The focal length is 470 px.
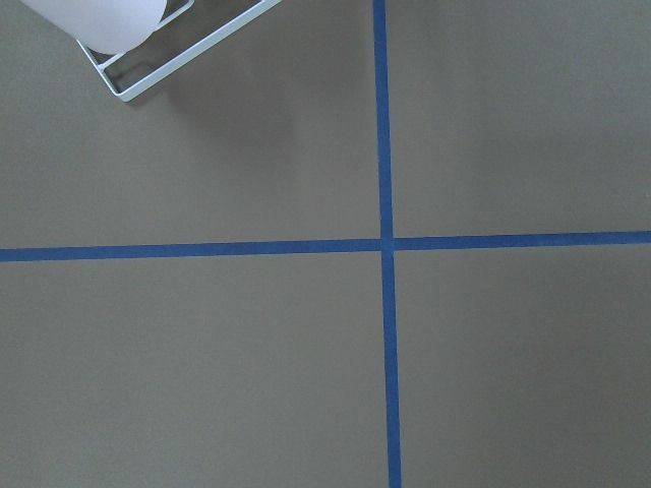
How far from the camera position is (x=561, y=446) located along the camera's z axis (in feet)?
1.195

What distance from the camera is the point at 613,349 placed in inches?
14.39

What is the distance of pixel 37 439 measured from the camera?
36.8cm

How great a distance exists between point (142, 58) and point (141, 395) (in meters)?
0.265

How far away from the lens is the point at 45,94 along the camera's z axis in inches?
14.72

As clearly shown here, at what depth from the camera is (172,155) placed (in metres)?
0.372

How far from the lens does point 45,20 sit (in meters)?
0.376

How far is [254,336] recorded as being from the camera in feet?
1.208

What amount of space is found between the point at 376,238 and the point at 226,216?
0.119 meters

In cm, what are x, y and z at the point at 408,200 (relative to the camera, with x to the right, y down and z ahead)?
(6.4, -3.6, 37.0)

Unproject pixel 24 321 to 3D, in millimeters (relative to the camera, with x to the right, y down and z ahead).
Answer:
(-236, 59, 370)

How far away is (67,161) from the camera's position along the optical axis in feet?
1.222

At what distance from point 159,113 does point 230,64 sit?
68 mm

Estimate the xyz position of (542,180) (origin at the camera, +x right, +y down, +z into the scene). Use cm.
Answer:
(16.9, -5.2, 36.9)

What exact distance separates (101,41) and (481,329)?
0.327m

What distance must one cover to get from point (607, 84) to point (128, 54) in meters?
0.378

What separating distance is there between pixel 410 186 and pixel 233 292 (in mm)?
161

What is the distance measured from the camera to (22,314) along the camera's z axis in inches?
14.58
